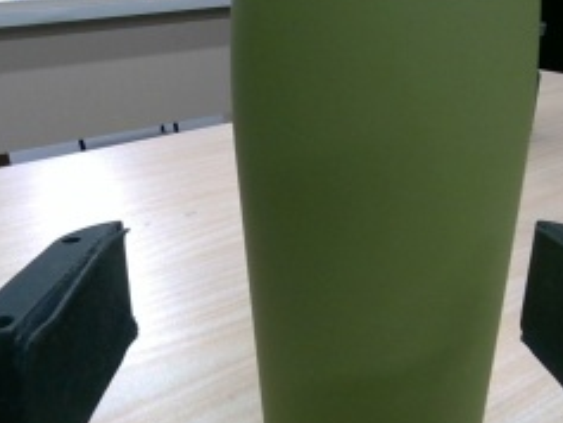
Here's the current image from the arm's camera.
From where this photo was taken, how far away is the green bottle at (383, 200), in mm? Around 103 mm
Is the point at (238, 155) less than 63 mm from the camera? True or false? False
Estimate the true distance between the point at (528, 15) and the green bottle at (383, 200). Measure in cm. Around 4.4 cm
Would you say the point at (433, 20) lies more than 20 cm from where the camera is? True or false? False
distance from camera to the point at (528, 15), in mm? Around 97 mm
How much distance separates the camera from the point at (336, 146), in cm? Around 10.0 cm
